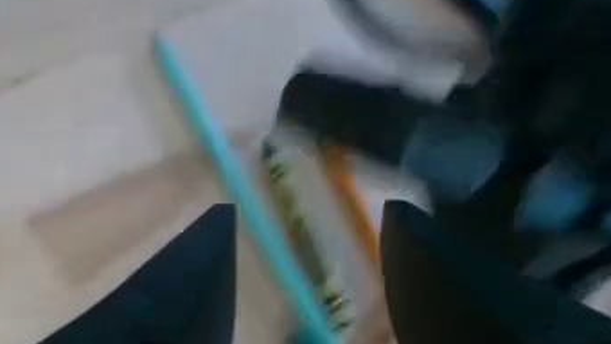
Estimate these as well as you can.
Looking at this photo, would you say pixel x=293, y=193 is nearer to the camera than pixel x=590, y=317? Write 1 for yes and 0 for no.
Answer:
0
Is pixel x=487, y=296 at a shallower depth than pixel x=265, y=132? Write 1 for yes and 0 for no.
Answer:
1
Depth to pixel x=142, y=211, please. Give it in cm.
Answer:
21.7
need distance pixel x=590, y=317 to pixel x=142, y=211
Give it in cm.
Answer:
17.6
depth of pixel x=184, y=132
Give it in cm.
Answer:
24.6
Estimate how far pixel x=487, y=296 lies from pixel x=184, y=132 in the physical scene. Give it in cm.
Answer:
19.2
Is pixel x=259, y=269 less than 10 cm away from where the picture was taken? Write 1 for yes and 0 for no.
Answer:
0
